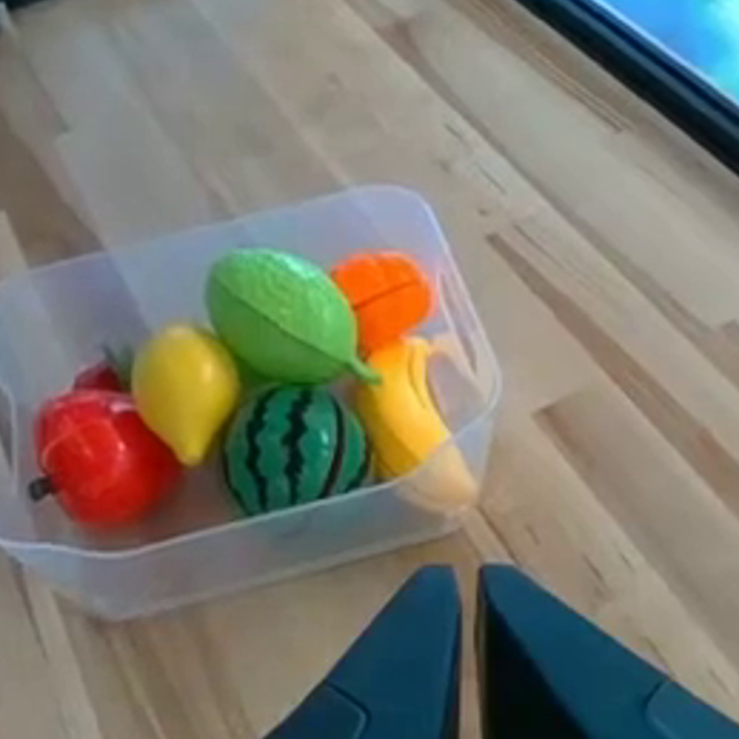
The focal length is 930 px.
Prompt: To slide the dark green striped melon until it touches the yellow lemon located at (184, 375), which way, right or left, must the dark green striped melon be pushed as seen in the image?
1: right 2: left
Response: 2

Prompt: Starting your eye at the dark green striped melon in the image and moving it to the yellow lemon, does your gaze move right or left?
1: right 2: left
Response: 2

